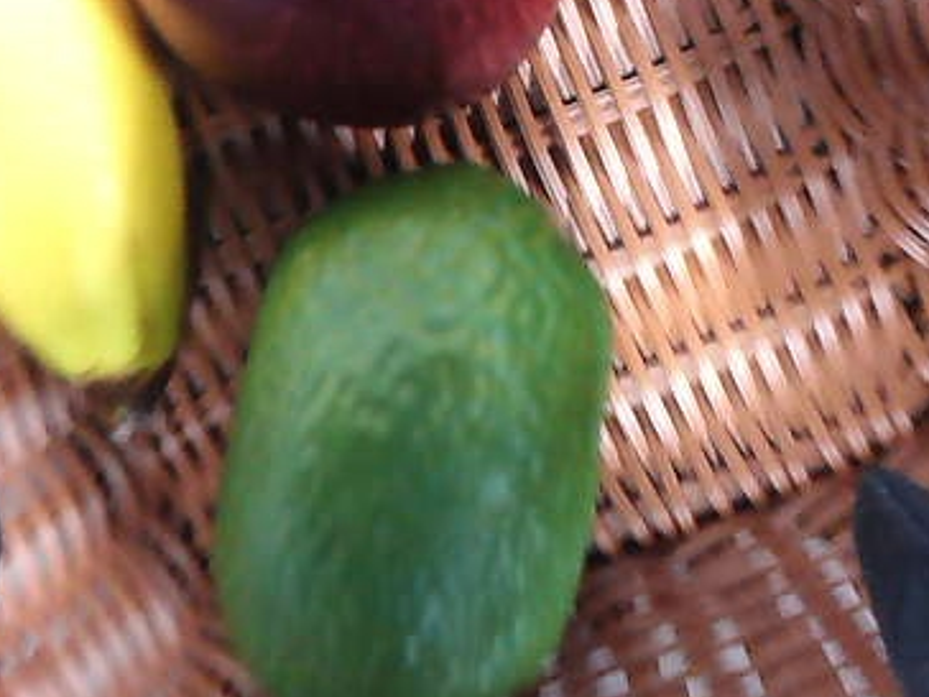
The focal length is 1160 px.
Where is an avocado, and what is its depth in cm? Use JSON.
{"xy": [414, 460], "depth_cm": 14.1}
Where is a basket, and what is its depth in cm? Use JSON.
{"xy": [797, 126], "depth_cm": 18.6}
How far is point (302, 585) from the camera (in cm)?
14.7
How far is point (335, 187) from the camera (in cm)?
19.4
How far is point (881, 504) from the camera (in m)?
0.12
